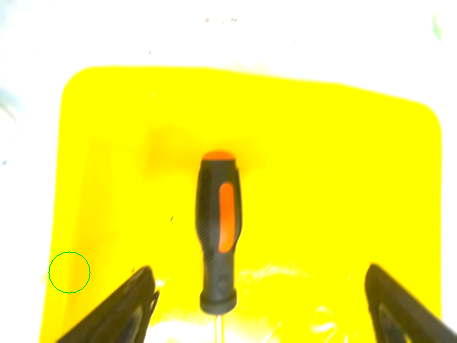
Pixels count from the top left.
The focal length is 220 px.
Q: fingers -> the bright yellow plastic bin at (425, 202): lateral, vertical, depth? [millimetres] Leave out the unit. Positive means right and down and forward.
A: (84, -17, 28)
